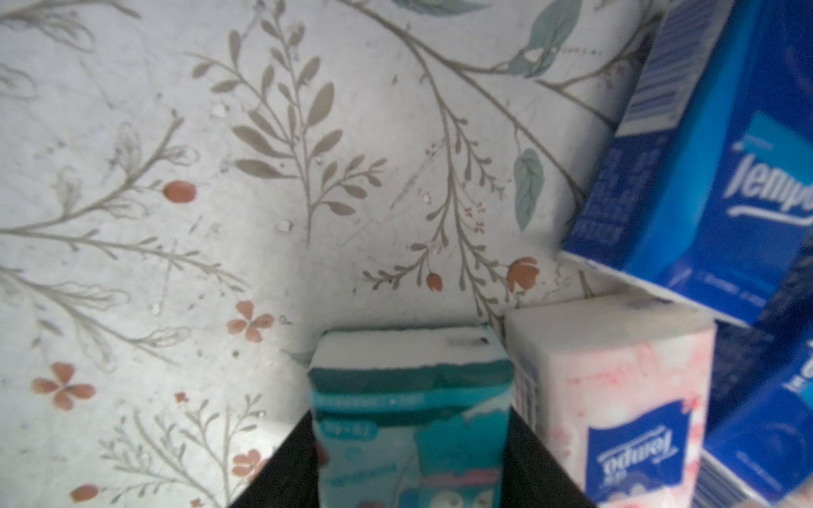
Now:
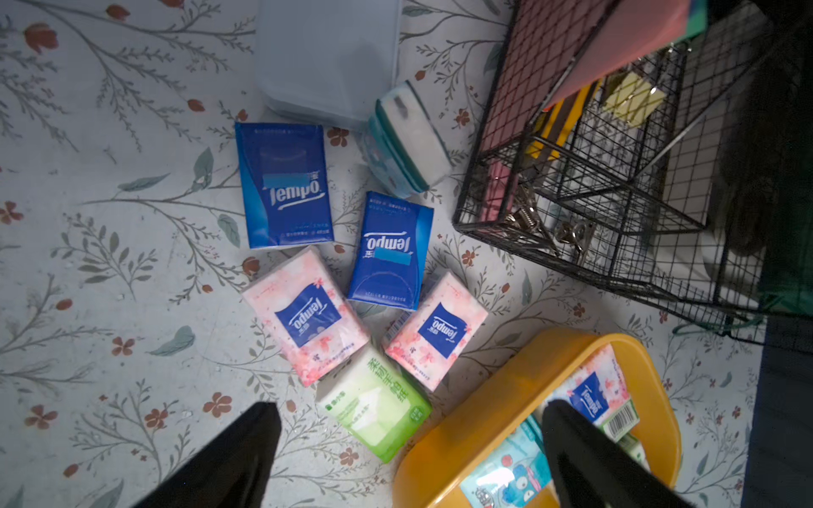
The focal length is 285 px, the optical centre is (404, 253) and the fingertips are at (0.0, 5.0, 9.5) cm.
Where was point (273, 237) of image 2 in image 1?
[681, 269]
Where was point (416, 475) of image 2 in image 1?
out of view
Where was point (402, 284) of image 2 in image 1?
[795, 461]
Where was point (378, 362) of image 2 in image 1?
out of view
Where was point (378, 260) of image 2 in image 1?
[799, 403]
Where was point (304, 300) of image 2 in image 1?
[648, 426]
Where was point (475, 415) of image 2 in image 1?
out of view
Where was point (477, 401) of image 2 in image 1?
out of view
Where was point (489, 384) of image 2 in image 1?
out of view
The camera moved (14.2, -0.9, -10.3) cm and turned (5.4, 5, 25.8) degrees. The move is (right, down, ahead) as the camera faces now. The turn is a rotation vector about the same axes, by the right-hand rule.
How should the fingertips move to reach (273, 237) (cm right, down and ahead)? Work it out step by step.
Match in image 1: (681, 269)
Lens distortion: small
With the camera's turn undone = (681, 269) rotated by (-5.4, -5, -25.8) degrees = (622, 186)
Parallax in x = 622 - 273 = 349 px
Pixels from centre = 622 - 404 = 218 px
Depth = (focal length * move right - pixels from centre * move ahead) / parallax = (285 * 14.2 - 218 * (-10.3)) / 349 = (4047 - (-2245.4)) / 349 = 6292.4 / 349 = 18.0 cm
Right of the camera = (x - centre x) * depth / focal length = (273 - 404) * 18.0 / 285 = -8.3 cm
Down from the camera = (y - centre y) * depth / focal length = (237 - 253) * 18.0 / 285 = -1.0 cm
Offset = (right, down, depth) - fingertips = (-8.3, -1.0, 18.0) - (0.0, 5.0, 9.5) = (-8.3, -6.0, 8.5) cm
If I closed now, would that point be between the fingertips? no
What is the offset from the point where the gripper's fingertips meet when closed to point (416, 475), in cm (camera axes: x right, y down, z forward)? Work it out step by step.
Match in image 1: out of view, so can't triangulate
Depth ~ 20.2 cm
Right of the camera ~ 0.8 cm
Down from the camera ~ 14.8 cm
Offset = (right, down, depth) - fingertips = (0.8, 14.8, 20.2) - (0.0, 5.0, 9.5) = (0.8, 9.8, 10.7) cm
If I closed now, would that point be between the fingertips? no
